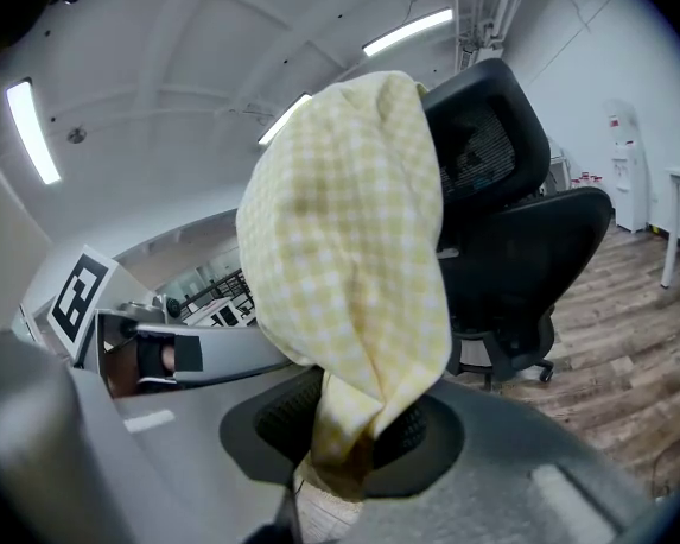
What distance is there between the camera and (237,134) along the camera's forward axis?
280.8 cm

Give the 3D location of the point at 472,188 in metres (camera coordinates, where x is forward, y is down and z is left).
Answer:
(0.143, -0.084, -0.131)

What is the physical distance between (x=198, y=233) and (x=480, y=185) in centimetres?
710.1

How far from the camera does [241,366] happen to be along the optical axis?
82 mm

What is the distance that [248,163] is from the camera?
136.89 inches

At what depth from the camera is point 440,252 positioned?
200 millimetres

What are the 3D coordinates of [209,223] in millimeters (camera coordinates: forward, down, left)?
(5281, -1650, 4469)

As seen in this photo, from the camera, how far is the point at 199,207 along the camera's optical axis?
268.6cm

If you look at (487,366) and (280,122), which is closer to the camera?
(487,366)

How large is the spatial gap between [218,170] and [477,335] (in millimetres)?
4398

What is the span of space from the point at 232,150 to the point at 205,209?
5.066 ft

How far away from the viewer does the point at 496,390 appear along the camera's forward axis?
1.926 feet

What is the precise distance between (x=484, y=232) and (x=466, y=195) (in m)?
0.058

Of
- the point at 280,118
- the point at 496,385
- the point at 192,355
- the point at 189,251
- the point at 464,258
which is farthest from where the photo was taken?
the point at 189,251

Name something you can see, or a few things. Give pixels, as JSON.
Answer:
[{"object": "cloth", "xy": [351, 212]}]

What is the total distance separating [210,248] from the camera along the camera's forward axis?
5.482 metres

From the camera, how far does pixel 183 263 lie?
186.88 inches

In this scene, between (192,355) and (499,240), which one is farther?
(499,240)
